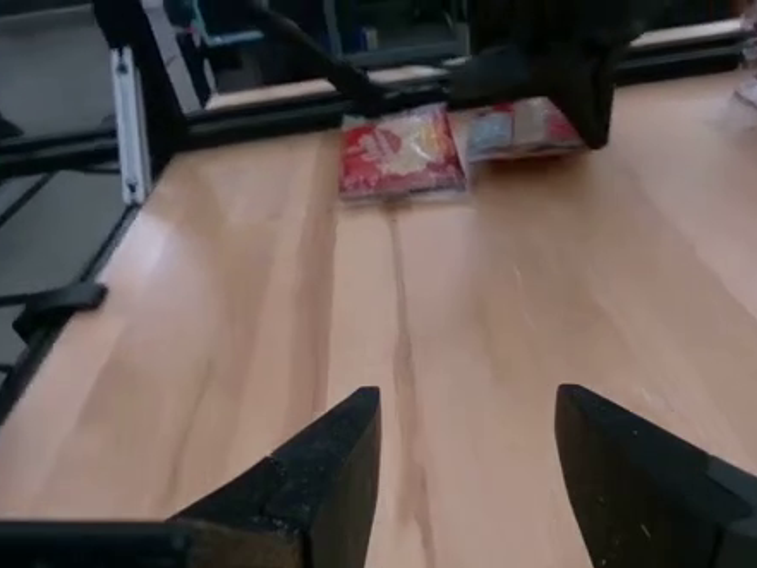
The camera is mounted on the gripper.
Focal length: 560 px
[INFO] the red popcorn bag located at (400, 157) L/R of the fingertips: left
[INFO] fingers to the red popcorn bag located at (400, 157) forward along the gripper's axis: 15.7 in
